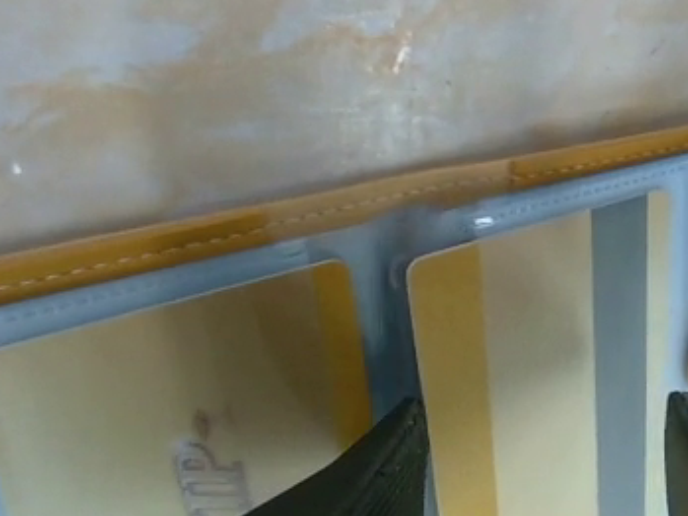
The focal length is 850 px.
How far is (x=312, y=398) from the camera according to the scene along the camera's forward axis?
0.142 metres

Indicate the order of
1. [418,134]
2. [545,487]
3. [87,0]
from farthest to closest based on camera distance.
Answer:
1. [545,487]
2. [418,134]
3. [87,0]

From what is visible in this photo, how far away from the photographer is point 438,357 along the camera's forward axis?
0.147m

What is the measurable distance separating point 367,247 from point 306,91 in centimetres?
2.5

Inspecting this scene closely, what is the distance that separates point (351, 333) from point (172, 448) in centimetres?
3.2

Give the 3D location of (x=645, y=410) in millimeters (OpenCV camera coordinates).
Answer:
(63, 32, 170)

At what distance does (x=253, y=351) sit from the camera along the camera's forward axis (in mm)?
136

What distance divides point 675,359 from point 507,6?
8.0 centimetres

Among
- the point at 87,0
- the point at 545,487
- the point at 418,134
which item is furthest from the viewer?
the point at 545,487

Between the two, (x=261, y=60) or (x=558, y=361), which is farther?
(x=558, y=361)

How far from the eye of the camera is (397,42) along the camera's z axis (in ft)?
0.448

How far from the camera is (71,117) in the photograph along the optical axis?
0.126 metres

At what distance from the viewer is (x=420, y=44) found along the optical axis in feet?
0.453

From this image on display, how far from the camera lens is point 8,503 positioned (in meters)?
0.131

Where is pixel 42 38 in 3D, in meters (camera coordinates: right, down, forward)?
(-0.037, -0.028, 0.122)

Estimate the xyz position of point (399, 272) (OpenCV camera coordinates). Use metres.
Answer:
(0.009, 0.002, 0.141)

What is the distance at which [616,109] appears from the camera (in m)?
0.154

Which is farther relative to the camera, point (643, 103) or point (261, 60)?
point (643, 103)

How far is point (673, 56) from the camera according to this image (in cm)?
15.4

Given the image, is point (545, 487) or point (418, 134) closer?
point (418, 134)

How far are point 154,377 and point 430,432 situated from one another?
4.8 cm

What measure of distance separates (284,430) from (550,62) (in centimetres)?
7.7

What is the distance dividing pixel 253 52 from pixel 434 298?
4.7 cm
